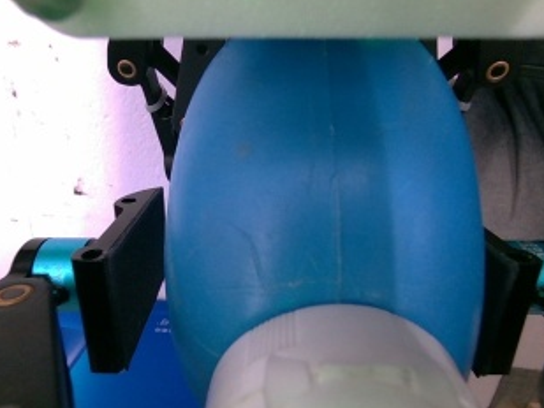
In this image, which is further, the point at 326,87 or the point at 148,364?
the point at 148,364

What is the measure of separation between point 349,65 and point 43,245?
0.072 metres

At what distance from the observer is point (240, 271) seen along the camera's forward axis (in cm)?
6.0

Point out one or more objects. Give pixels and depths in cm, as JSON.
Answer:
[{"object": "bulb", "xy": [323, 196], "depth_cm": 6.0}]

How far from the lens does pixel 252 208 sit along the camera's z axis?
0.060m

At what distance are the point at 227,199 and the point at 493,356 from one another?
65mm

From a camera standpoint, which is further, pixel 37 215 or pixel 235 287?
pixel 37 215

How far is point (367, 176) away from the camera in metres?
0.060

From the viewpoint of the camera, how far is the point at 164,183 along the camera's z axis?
26.9 centimetres

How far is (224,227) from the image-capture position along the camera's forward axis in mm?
61

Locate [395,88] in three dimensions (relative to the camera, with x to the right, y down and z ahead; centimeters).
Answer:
(2.0, -1.9, 6.3)

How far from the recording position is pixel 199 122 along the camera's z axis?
0.066 m

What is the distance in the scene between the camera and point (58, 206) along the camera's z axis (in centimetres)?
27.2

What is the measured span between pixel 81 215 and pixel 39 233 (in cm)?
3.8

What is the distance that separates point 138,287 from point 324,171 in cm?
5.3

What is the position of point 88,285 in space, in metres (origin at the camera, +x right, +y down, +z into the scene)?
(-0.037, 0.016, 0.074)

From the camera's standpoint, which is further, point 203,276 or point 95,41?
point 95,41

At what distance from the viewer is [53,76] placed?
0.242 meters
